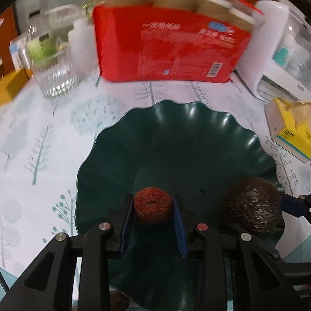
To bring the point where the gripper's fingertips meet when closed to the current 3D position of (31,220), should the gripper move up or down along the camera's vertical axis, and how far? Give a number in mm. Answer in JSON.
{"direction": "down", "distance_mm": 33}

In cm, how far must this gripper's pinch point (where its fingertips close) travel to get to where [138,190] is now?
2.0

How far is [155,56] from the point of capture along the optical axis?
199 millimetres

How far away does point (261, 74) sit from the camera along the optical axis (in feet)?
0.73

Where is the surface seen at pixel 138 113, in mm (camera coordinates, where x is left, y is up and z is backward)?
(20, 50, -169)

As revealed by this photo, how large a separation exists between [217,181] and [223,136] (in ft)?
0.21

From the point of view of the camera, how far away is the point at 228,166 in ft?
0.55

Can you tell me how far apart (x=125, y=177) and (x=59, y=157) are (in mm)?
93

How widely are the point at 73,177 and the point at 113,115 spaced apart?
10.1 cm

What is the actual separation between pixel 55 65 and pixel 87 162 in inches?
7.86

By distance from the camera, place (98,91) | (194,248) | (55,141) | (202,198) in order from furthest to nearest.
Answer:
(98,91), (55,141), (202,198), (194,248)

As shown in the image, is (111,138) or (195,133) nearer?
(111,138)

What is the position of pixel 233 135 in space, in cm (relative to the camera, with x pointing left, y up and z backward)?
(-10.7, 2.8, -18.1)

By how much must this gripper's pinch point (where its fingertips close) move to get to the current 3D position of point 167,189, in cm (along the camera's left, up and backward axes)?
(-1.6, 0.6, -1.7)

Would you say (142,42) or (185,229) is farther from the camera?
(142,42)

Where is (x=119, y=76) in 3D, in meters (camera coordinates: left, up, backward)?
(0.061, 0.140, -0.225)

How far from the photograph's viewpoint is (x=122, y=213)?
89 millimetres

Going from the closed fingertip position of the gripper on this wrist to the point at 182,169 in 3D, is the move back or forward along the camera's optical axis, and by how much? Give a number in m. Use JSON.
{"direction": "forward", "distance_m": 0.030}

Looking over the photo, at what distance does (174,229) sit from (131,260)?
0.165ft

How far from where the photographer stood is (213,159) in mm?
169

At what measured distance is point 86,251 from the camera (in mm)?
52

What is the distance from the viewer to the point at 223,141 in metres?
0.18

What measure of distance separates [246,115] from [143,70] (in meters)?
0.21

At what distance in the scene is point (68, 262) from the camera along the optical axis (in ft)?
0.16

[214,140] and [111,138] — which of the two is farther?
[214,140]

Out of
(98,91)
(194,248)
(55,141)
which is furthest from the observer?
(98,91)

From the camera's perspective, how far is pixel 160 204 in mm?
102
